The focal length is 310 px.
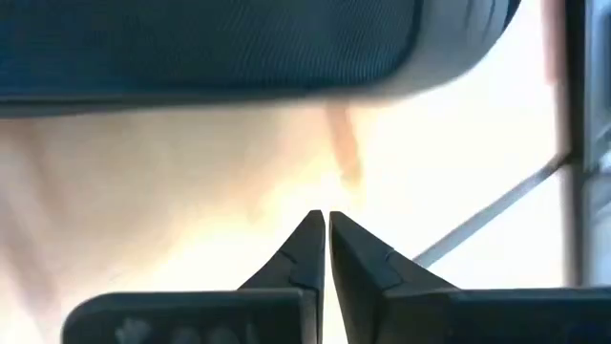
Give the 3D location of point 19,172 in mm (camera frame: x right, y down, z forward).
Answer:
(-82, 0, 88)

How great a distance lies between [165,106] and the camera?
104 millimetres

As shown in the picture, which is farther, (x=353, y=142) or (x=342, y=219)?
(x=353, y=142)

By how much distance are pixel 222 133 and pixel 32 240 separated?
6.6 cm

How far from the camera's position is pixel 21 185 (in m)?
0.089

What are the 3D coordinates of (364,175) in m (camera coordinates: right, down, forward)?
(0.029, 0.001, 0.156)

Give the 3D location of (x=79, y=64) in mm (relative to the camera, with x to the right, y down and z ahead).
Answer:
(-66, -31, 89)

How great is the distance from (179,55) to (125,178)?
1.73 inches

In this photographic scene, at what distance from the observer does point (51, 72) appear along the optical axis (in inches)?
3.40

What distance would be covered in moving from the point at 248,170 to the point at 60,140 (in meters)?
0.061

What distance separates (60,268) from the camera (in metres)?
0.096

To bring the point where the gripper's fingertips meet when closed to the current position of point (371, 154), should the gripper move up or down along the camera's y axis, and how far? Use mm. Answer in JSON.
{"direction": "up", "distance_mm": 28}

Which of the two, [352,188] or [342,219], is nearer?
[342,219]

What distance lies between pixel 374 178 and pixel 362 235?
81 mm

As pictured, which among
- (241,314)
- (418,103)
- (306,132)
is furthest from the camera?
(418,103)

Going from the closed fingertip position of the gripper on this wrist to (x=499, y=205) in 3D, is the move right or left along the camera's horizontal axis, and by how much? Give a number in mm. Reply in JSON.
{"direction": "right", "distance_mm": 133}

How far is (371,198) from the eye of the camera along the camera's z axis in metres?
0.161

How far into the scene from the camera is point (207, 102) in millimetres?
110

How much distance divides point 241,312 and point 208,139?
0.293ft

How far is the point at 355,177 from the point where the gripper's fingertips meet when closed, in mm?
49

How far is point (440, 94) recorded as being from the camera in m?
0.176

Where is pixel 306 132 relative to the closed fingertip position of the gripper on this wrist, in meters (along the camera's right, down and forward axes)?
(-0.010, -0.036, 0.026)

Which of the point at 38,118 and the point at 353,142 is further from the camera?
the point at 353,142

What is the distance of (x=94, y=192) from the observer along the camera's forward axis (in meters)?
0.098

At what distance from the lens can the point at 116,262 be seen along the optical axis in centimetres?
10.4

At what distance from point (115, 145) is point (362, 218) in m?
0.113

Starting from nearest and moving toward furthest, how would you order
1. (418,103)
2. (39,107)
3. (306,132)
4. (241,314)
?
1. (241,314)
2. (39,107)
3. (306,132)
4. (418,103)
